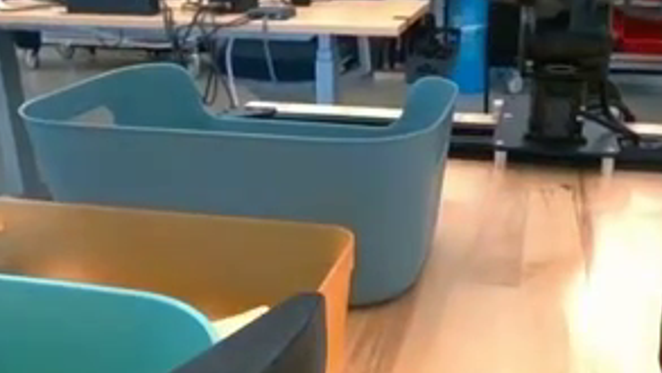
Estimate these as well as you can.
### Camera-wise, the point at 462,231 or the point at 373,21, which is closer?
(A) the point at 462,231
(B) the point at 373,21
(A) the point at 462,231

### From this vantage point, how far off is the point at 529,328?
(A) 17.4 inches
(B) 7.5 inches
(C) 11.4 inches
(A) 17.4 inches

### Checking: how far is the point at 509,247 from my camera right now?
(A) 11.6 inches
(B) 6.2 inches
(C) 21.7 inches
(C) 21.7 inches

